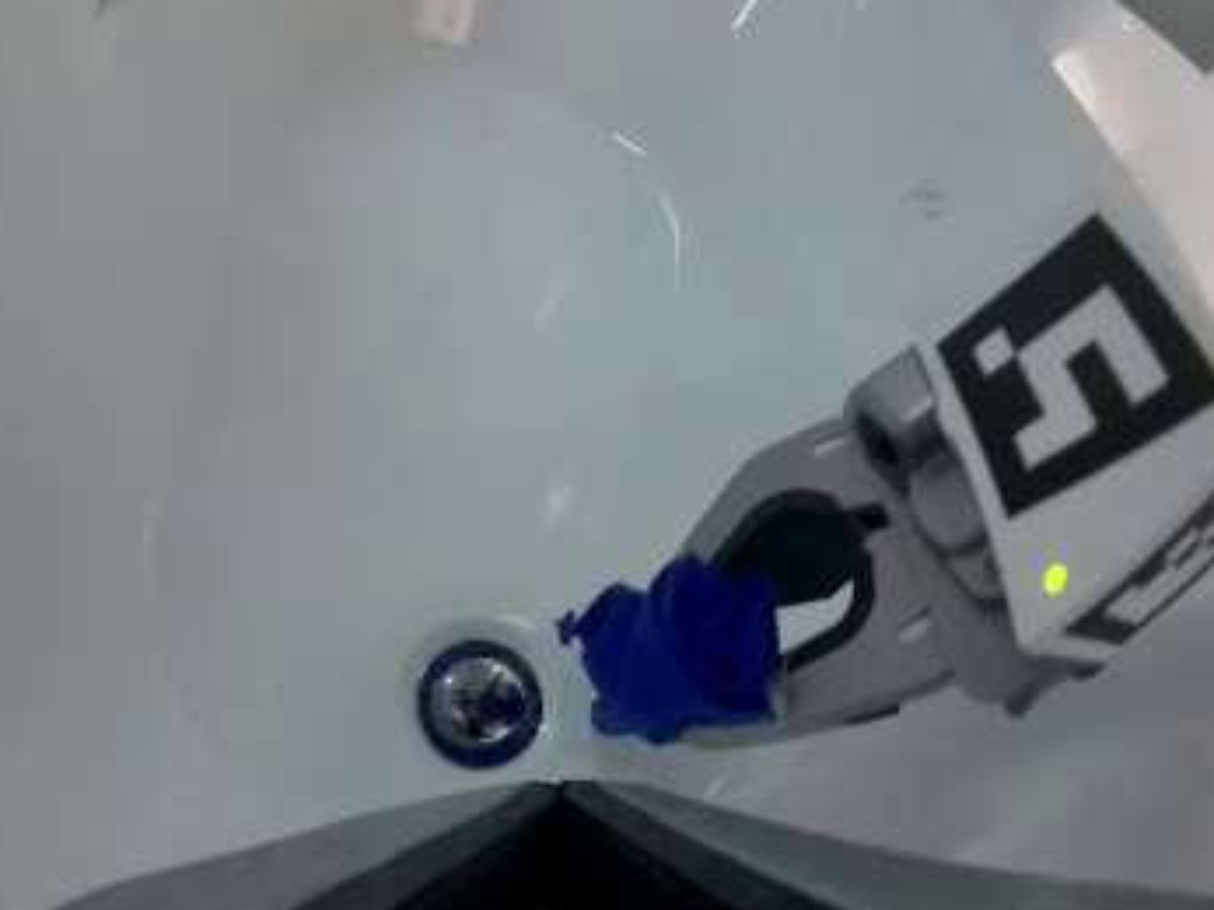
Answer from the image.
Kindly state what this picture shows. The picture shows a robotic gripper holding a crumpled blue item inside a white basin, beside a drain.
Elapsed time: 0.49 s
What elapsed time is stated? 0.49 s
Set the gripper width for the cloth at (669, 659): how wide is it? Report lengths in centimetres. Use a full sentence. The breadth of the cloth at (669, 659) is about 7 cm.
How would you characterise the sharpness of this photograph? The photograph is somewhat soft and lacks fine detail.
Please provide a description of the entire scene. The scene shows the interior of a glossy white basin with a round metallic drain near the bottom. A grey and white robotic gripper bearing black and white square markers extends from the right and holds a crumpled blue item. The dark tips of another gripper are visible along the lower edge.
